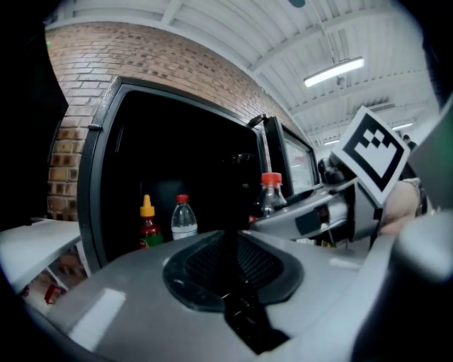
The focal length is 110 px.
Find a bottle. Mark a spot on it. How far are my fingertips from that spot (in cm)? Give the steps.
Where the fingertips would meet: at (236, 228), depth ≈ 11.0 cm
Bottle: at (185, 226), depth ≈ 21.9 cm
Ahead = object depth − fingertip depth = 21.9 − 11.0 = 10.9 cm
Right of the fingertips ≈ -10.6 cm
Down from the fingertips ≈ 5.4 cm
Straight-line distance = √(ahead² + right² + down²) = √(10.9² + (-10.6)² + 5.4²) = 16.1 cm
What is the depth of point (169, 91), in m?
0.148
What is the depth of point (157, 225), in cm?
20.0
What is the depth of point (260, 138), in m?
0.299
